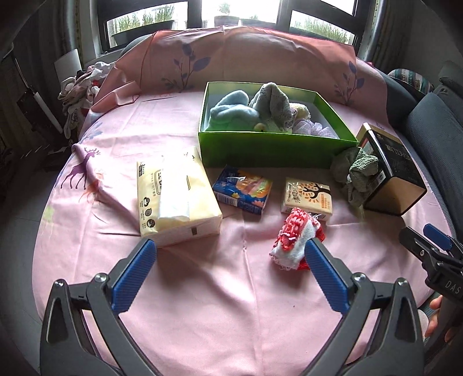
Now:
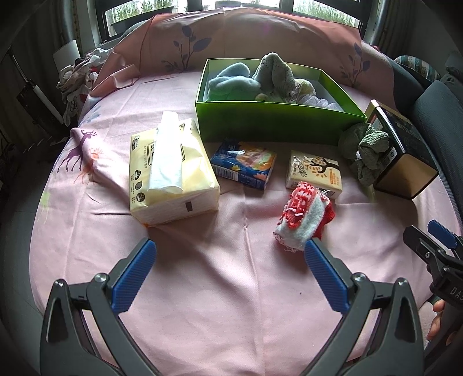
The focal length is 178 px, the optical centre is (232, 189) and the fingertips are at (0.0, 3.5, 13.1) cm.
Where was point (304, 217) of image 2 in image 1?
[296, 241]
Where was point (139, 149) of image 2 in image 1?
[147, 176]
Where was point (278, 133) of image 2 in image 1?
[274, 159]
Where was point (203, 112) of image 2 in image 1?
[205, 141]
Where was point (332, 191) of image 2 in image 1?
[323, 214]
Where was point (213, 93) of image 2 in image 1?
[214, 121]
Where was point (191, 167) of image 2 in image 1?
[196, 196]
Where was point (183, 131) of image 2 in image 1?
[186, 158]
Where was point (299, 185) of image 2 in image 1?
[293, 212]
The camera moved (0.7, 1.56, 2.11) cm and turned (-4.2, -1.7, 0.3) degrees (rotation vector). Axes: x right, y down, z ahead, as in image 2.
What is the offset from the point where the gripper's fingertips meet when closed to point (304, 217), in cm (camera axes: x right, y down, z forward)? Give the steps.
In image 1: (296, 241)
Lens distortion: too large to triangulate
Depth by eye ≈ 16.0 cm
Right of the camera ≈ 6.9 cm
Down from the camera ≈ 2.7 cm
From the fingertips = (right, down, depth) − fingertips = (6.9, 2.7, 16.0) − (0.0, 3.5, 13.1) = (6.9, -0.8, 2.9) cm
Between the fingers? no
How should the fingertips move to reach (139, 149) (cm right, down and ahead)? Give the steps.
In image 1: (147, 176)
Lens distortion: too large to triangulate
Depth by eye ≈ 18.0 cm
Right of the camera ≈ -10.5 cm
Down from the camera ≈ -4.5 cm
From the fingertips = (right, down, depth) − fingertips = (-10.5, -4.5, 18.0) − (0.0, 3.5, 13.1) = (-10.5, -8.0, 4.9) cm
Between the fingers? no
